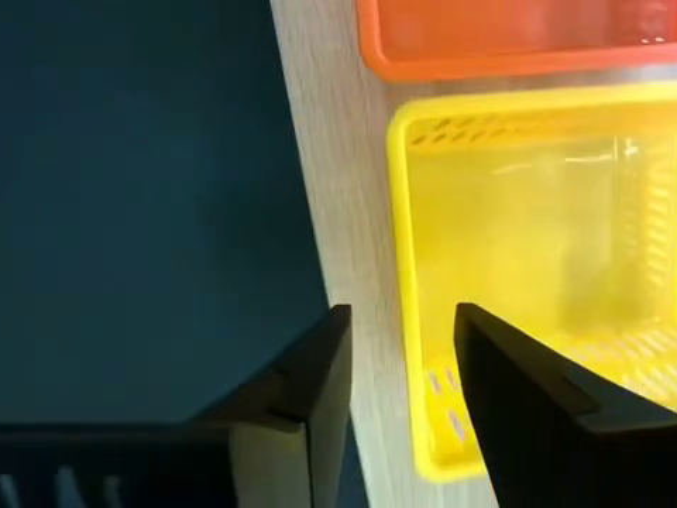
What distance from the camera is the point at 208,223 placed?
21.9 centimetres

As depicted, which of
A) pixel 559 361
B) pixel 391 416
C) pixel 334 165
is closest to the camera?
pixel 559 361

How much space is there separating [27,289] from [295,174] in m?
0.13

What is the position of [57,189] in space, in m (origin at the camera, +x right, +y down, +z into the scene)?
(-0.123, -0.028, 0.210)

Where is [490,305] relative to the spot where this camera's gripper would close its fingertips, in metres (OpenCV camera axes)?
(0.047, 0.004, 0.089)

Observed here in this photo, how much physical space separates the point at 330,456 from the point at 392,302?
0.12 m

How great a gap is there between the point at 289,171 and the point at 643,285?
0.17m

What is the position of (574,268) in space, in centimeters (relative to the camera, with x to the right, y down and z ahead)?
(10.6, 0.7, 19.8)

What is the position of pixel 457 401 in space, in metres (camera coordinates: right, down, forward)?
(0.045, 0.056, 0.171)

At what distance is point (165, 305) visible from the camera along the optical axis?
225 mm

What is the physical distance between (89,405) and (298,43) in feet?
0.64

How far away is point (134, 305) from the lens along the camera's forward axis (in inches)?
8.81

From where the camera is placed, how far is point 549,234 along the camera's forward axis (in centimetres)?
19.6

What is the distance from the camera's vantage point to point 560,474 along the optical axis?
0.199 feet

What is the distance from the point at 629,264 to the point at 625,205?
26 mm

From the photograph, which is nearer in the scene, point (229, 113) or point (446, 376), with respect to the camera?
point (446, 376)

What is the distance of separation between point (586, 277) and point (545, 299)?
0.071 feet

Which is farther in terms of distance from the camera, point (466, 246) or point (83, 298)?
point (83, 298)

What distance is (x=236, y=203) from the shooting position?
0.22m

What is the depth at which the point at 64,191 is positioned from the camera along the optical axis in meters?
0.21

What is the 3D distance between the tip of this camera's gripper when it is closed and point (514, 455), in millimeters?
38

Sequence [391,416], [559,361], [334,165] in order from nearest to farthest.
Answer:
[559,361] → [334,165] → [391,416]

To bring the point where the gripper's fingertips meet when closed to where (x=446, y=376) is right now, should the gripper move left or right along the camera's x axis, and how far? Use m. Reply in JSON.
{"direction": "right", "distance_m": 0.025}

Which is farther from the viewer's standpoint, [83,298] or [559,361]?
[83,298]

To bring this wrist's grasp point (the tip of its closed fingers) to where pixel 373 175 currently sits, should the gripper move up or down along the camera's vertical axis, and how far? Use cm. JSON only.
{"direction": "up", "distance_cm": 5.0}

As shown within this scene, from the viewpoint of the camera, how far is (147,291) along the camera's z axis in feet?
0.73

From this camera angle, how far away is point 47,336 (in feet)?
0.73
